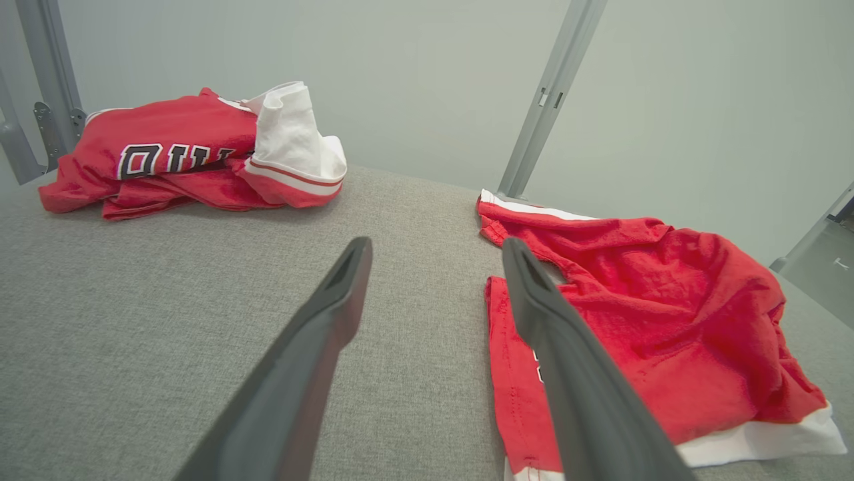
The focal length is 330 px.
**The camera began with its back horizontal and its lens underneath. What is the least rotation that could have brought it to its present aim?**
approximately 53 degrees

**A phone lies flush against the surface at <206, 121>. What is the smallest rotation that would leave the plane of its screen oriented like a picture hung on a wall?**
approximately 78 degrees

